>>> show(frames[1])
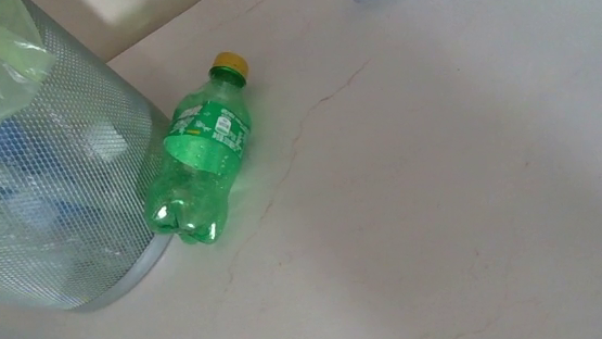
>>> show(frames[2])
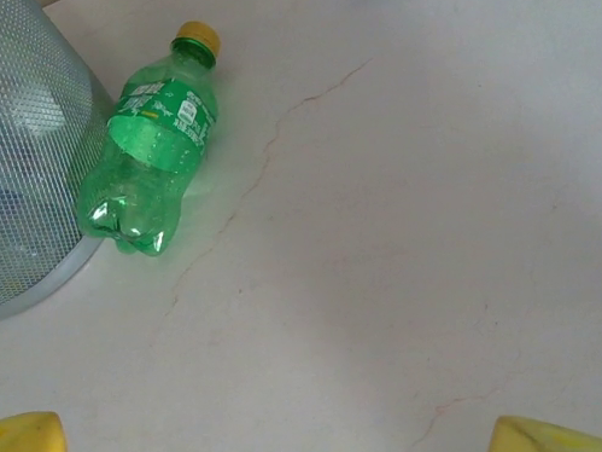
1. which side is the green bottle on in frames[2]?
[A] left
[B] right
[A] left
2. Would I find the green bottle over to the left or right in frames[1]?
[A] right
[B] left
[B] left
